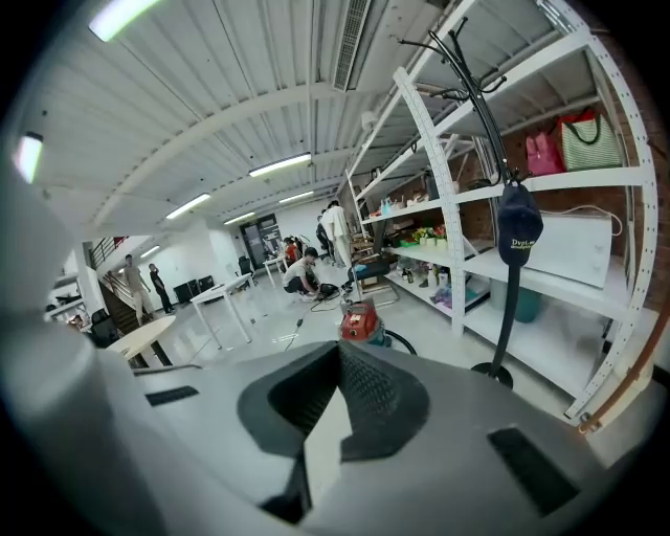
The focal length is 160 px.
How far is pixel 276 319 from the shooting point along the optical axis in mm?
2301

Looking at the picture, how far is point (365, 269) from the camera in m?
1.940

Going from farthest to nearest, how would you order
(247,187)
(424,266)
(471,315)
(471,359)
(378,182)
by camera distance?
1. (247,187)
2. (424,266)
3. (378,182)
4. (471,315)
5. (471,359)

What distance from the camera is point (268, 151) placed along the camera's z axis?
2607 millimetres

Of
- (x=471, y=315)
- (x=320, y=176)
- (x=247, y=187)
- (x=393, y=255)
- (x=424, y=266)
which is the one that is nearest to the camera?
(x=471, y=315)

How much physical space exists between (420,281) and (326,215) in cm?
266.2

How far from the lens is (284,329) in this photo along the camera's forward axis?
1977 millimetres

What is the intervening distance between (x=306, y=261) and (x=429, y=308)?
6.050 feet

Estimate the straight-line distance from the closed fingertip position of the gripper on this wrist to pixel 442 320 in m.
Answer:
1.577

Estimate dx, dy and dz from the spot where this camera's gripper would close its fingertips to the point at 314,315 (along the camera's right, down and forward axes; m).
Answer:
(-0.310, 0.665, 2.030)

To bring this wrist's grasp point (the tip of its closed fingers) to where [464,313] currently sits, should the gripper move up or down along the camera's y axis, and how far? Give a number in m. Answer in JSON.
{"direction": "down", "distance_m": 0.314}

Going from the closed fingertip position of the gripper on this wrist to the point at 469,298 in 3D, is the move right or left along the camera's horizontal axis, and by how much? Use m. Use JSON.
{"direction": "right", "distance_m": 1.134}

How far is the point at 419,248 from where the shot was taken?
154.9 centimetres

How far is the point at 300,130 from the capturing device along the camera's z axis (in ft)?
7.514

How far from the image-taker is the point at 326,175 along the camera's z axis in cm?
502.8

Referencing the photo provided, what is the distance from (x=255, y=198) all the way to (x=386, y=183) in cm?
479.1

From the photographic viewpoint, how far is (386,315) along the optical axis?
65.28 inches

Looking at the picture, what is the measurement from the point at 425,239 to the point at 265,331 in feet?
7.747

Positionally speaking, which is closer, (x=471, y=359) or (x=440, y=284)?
(x=471, y=359)

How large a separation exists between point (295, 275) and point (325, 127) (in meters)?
2.752

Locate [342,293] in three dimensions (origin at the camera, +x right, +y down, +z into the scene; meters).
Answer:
(0.084, 0.455, 2.409)

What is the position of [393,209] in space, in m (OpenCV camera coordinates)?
(0.662, -0.644, 1.783)

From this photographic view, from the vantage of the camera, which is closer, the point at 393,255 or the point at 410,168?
the point at 410,168

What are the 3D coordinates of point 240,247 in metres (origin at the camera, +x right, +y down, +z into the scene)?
(-3.932, -0.664, 5.845)

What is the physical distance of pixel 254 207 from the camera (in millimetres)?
5317

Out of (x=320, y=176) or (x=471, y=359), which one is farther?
(x=320, y=176)

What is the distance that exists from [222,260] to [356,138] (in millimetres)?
5530
